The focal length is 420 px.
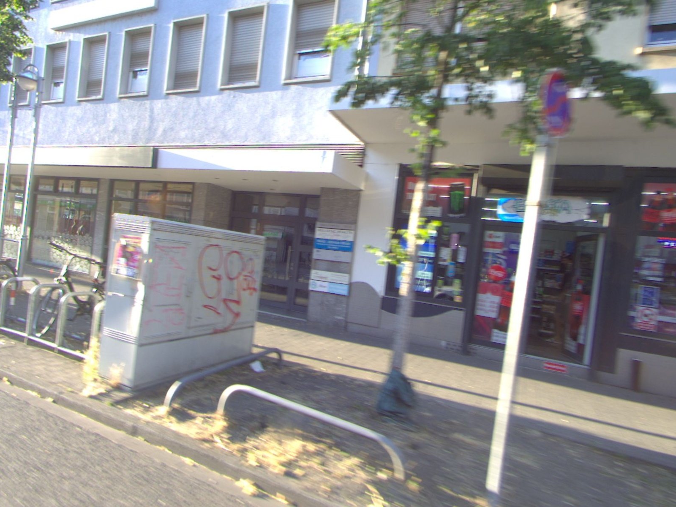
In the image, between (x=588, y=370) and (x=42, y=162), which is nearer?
(x=588, y=370)

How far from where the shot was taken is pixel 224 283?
16.4 feet

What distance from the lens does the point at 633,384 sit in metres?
6.26

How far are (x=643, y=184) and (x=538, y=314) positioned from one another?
25.6 ft

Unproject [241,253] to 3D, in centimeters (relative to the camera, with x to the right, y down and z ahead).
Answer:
(-123, 0, 529)

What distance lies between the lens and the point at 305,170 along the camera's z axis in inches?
282

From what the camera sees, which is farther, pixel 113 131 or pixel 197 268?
pixel 113 131

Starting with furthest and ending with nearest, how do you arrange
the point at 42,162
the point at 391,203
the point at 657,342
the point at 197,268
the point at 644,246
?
1. the point at 644,246
2. the point at 42,162
3. the point at 391,203
4. the point at 657,342
5. the point at 197,268

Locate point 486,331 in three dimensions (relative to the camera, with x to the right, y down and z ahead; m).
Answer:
(2.57, 1.31, 7.32)

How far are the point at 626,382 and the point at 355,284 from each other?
465cm

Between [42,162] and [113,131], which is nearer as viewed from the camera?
[42,162]

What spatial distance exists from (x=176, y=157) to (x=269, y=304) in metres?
3.89

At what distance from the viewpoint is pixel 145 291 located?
3946mm

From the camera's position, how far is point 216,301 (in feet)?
16.1

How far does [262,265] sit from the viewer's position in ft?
19.0

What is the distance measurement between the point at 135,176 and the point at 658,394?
11115 millimetres

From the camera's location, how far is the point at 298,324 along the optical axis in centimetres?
846

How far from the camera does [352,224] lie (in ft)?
27.6

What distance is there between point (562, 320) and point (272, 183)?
6.77 metres

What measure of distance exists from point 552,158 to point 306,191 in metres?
7.05

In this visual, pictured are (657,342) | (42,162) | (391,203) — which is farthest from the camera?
(42,162)

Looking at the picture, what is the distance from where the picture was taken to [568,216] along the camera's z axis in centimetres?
693

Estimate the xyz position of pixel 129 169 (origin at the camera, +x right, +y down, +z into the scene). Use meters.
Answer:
(-4.64, -1.79, 9.17)
